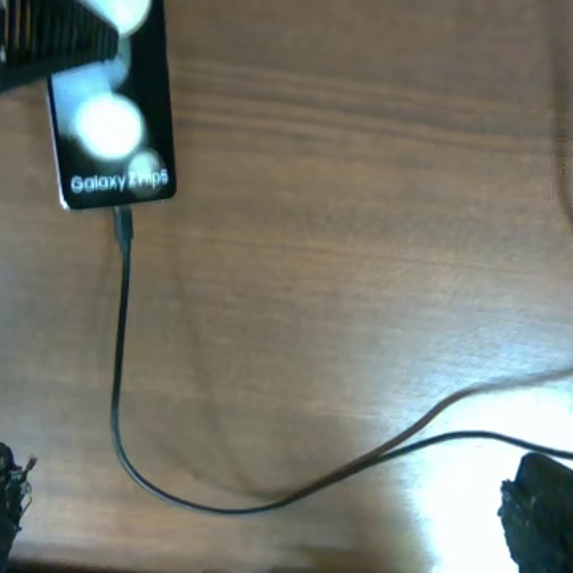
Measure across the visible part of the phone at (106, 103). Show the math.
Real size: about 6.7 cm
Endpoints: (50, 107), (169, 99)
Size in the image = sqrt((169 - 50)^2 + (107 - 99)^2) = 119 px
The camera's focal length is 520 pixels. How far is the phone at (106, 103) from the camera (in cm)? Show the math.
Distance from the camera = focal length * real size / size in the image = 520 * 6.7 / 119 = 29.3 cm
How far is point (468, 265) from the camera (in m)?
0.325
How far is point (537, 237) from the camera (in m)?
0.320
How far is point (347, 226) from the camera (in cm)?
32.3
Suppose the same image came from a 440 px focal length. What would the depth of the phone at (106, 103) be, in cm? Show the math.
Distance from the camera = focal length * real size / size in the image = 440 * 6.7 / 119 = 24.8 cm
